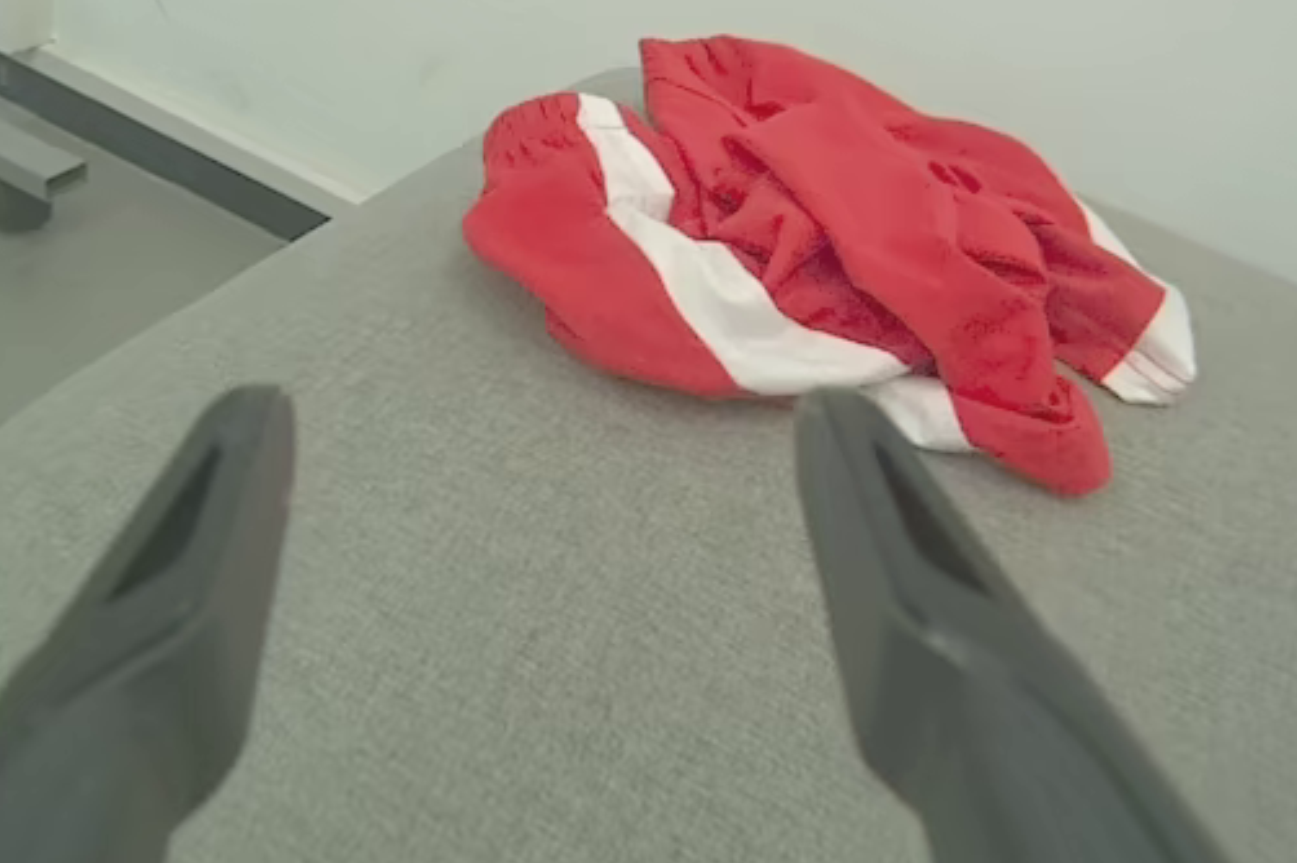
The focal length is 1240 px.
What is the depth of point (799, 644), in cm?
28.8
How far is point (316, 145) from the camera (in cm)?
93.3
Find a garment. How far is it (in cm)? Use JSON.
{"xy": [784, 239], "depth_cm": 34.7}
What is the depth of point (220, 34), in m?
0.932
